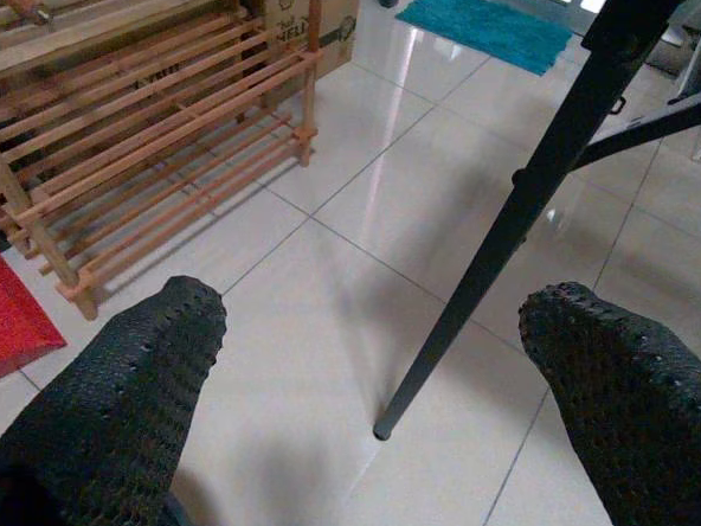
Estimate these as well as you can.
distance from camera to the dark counter leg at pixel (526,199)? (in cm) A rough figure will do. 33 centimeters.
distance from camera to the point at (412,436)? (in cm) A rough figure will do. 71 centimeters.
distance from camera to the point at (237,448)? (in cm) A rough figure will do. 66 centimeters.
distance from camera to the point at (394,174)? (in cm) A rough figure will do. 102 centimeters.
distance from camera to the point at (304,437)? (in cm) A rough figure will do. 68 centimeters.
distance from camera to the point at (393,84)? (in cm) A rough figure will do. 121 centimeters.
Estimate depth: the point at (579,257). (in cm) A rough figure will do. 98 centimeters.
